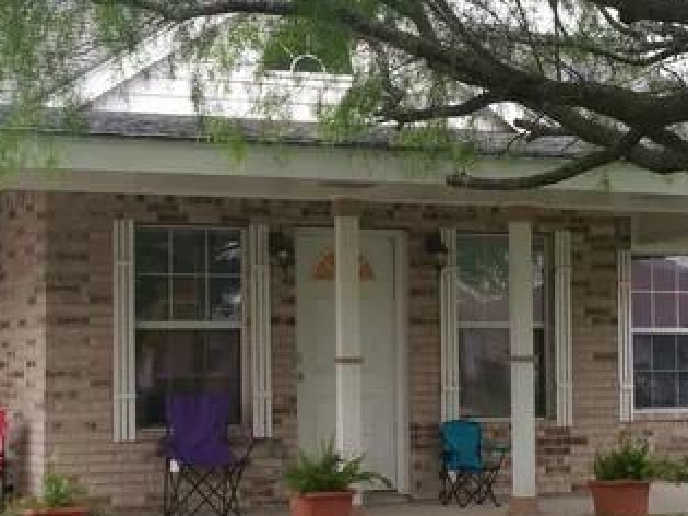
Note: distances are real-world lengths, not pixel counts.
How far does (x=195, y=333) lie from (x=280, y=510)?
1391 mm

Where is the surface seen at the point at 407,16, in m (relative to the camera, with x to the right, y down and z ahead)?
(0.25, -0.96, 6.10)

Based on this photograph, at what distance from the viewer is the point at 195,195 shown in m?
10.4

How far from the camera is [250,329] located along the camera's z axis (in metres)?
11.0

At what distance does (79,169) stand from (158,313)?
209 cm

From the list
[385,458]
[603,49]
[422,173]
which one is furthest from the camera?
[385,458]

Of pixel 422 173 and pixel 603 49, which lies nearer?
pixel 603 49

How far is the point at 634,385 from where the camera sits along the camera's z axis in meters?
14.3

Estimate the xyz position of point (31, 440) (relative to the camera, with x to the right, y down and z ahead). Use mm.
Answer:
(-2089, 1223, 10580)

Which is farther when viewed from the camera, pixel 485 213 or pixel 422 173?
pixel 485 213

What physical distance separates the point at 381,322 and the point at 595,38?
4926mm

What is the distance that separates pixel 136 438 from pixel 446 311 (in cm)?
257

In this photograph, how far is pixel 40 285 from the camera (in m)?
10.4

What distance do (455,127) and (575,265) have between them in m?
4.02

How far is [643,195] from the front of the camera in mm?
10705

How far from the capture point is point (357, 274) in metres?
10.4

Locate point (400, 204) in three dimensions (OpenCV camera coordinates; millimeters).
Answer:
(423, -394, 11365)

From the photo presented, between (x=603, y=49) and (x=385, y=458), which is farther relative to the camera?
(x=385, y=458)

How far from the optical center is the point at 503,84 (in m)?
6.18

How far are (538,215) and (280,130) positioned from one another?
12.2 feet

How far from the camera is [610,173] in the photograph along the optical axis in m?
10.2

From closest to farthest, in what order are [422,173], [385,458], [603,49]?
1. [603,49]
2. [422,173]
3. [385,458]

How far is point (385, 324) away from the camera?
1165 centimetres
